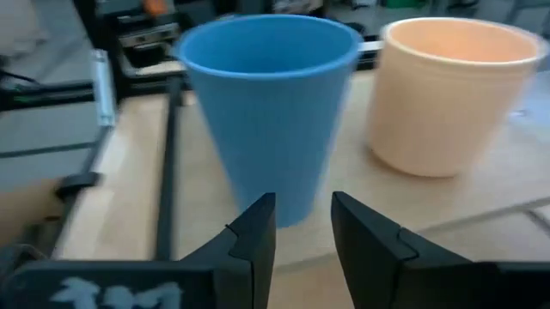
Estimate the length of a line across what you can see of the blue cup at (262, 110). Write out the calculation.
Physical size ≈ 6.8 cm
Edge pixels: (194, 89), (333, 132)
Size in the image = sqrt((333 - 194)^2 + (132 - 89)^2) = 145 px
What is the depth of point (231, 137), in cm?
12.8
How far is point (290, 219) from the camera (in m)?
0.171
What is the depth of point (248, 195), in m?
0.159
